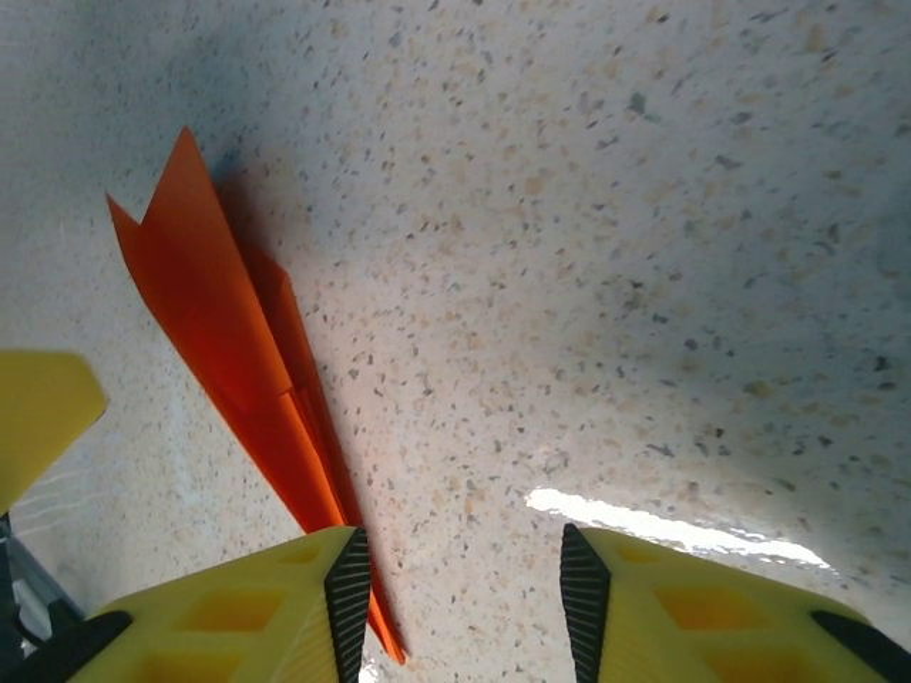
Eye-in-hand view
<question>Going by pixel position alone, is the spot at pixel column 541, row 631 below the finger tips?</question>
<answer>yes</answer>
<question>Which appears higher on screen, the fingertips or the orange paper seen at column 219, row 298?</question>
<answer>the orange paper seen at column 219, row 298</answer>
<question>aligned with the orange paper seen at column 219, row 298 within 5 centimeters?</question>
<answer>no</answer>
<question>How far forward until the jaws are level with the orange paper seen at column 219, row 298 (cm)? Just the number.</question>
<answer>12.1</answer>
